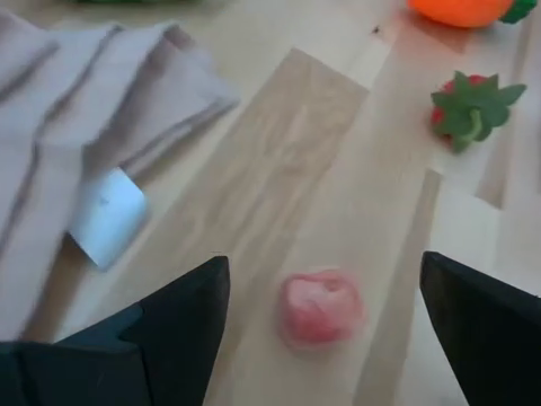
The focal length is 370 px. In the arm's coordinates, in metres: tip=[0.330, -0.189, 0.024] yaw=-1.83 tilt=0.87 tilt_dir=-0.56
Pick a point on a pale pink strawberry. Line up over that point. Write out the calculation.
Pale pink strawberry: at (320, 307)
Going straight down, the gripper lands at: (309, 280)
Gap right in the picture: about 0.003 m
Gap up in the picture: about -0.010 m
Picture right, in the arm's axes = (cos(yaw), sin(yaw)) = (cos(-1.83), sin(-1.83)) = (-0.256, -0.967)
Picture up, in the arm's axes = (-sin(yaw), cos(yaw)) = (0.967, -0.256)
Move = gap right * picture right + gap up * picture up = 0.003 * (-0.256, -0.967) + (-0.010) * (0.967, -0.256) = (-0.010, 0.000) m
New position = tip + move = (0.330, -0.189) + (-0.010, 0.000) = (0.320, -0.189) m
Distance to move = sqrt((-0.010)^2 + 0.000^2) = 0.010 m
Lined up before moving (within 0.02 m)? 0.010 < 0.02, so yes
